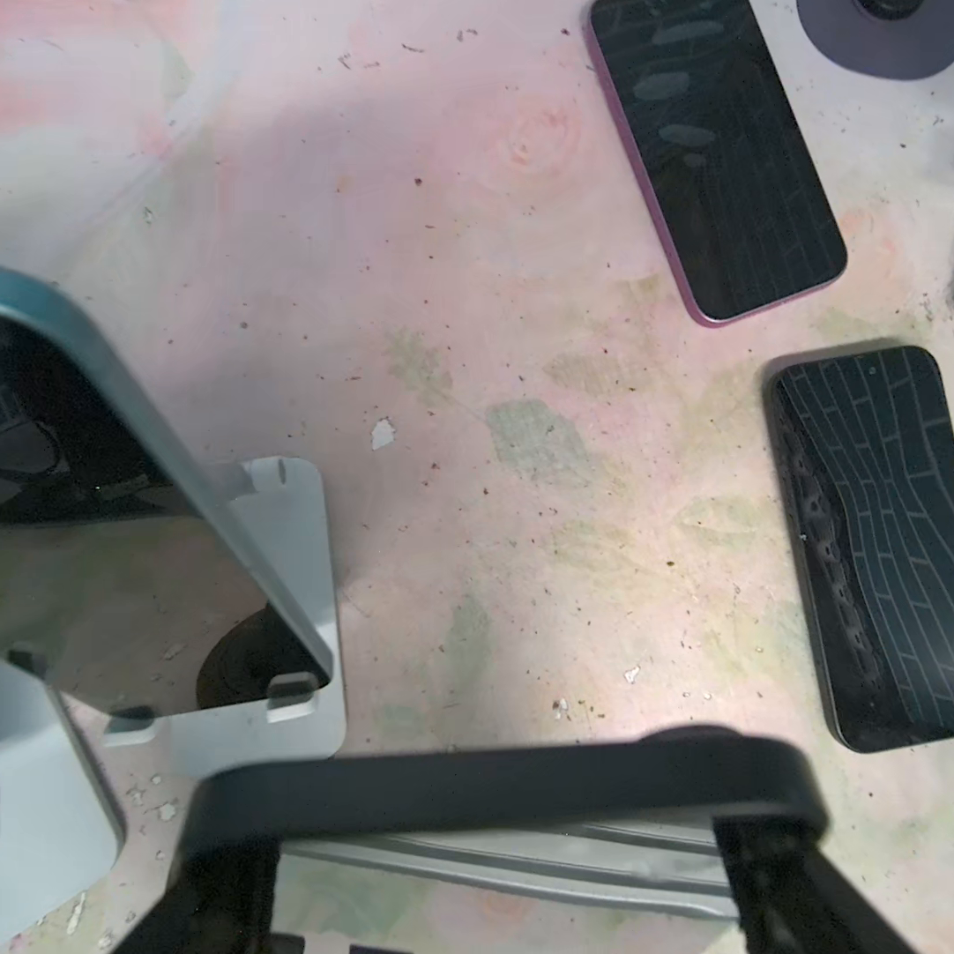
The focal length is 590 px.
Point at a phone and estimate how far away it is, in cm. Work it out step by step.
Location: (746, 222)
Edges: (635, 170), (791, 110)
Size in the image = √((791 − 635)² + (170 − 110)²) = 167 px
Actual size ≈ 7.4 cm
Depth = focal length × actual size / size in the image = 590 × 7.4 / 167 = 26.1 cm
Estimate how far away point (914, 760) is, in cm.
24.0
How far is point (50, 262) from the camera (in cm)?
25.5
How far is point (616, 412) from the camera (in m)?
0.25
